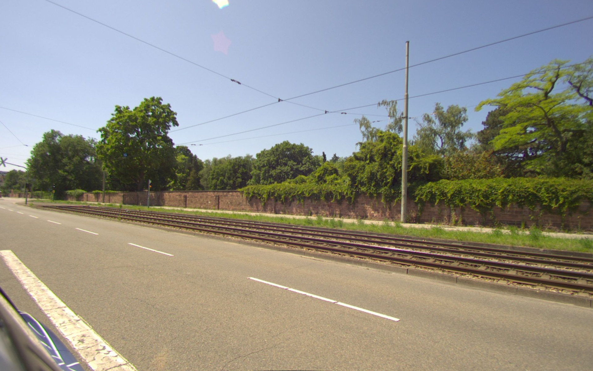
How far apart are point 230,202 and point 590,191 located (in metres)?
26.9

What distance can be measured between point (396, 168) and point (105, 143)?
42.6m

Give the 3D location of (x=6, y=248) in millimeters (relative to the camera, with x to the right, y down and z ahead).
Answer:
(-8097, 1774, 8750)

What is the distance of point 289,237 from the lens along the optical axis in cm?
1482

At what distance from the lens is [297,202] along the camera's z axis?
2578 centimetres

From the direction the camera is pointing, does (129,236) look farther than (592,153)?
No

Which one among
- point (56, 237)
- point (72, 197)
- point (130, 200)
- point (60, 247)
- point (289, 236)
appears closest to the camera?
point (60, 247)

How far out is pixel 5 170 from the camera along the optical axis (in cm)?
4241

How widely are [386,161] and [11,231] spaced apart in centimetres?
2059

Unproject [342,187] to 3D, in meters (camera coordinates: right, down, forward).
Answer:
(3.85, 0.25, 23.68)

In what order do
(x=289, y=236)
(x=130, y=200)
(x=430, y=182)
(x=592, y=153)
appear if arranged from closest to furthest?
1. (x=289, y=236)
2. (x=430, y=182)
3. (x=592, y=153)
4. (x=130, y=200)

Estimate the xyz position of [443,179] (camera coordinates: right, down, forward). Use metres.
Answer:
(10.42, -0.35, 21.15)

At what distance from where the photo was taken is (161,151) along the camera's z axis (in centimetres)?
4580

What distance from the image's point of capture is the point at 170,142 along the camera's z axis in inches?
1975

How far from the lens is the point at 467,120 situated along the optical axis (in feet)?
126

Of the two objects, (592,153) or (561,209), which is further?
(592,153)

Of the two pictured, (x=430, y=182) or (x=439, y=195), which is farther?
(x=430, y=182)

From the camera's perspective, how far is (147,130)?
148 ft

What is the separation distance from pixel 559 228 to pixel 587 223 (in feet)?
3.56

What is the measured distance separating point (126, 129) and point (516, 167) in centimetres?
5512

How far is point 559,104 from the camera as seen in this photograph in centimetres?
2295

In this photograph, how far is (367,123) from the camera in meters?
40.3

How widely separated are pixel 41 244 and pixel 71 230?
570cm
